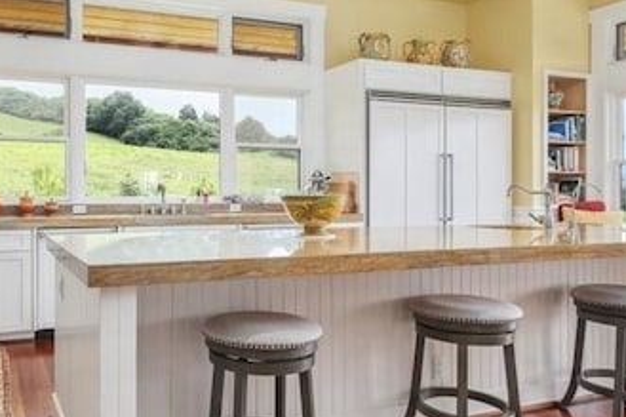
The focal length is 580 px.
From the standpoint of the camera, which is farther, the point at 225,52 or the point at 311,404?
the point at 225,52

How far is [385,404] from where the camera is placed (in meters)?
2.86

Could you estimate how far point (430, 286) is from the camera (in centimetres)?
294

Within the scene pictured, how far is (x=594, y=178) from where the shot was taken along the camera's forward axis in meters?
6.66

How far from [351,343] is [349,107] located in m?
3.36

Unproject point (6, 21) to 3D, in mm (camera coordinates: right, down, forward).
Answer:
(-2534, -1554, 4379)

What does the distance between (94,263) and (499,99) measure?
5.43 m

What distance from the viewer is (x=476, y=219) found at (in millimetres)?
6241

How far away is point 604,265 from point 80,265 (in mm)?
2924

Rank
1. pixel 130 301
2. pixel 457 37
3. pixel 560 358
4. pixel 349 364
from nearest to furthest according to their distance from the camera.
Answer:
1. pixel 130 301
2. pixel 349 364
3. pixel 560 358
4. pixel 457 37

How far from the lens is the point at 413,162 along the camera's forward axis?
582cm

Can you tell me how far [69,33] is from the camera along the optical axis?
463 cm

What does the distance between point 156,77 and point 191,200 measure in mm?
1172

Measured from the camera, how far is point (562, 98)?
6.57 m

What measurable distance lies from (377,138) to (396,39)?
1.48 metres

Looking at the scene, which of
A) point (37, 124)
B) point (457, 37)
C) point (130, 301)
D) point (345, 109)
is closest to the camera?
point (130, 301)

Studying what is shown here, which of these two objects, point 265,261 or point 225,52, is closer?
point 265,261

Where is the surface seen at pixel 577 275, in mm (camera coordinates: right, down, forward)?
(1368, 351, 3469)

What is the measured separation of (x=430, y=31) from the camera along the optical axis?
22.0 ft

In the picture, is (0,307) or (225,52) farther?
(225,52)

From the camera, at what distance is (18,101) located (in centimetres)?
452

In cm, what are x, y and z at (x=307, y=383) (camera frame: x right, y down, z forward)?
(-3, 61, 209)

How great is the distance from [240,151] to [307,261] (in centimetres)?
379
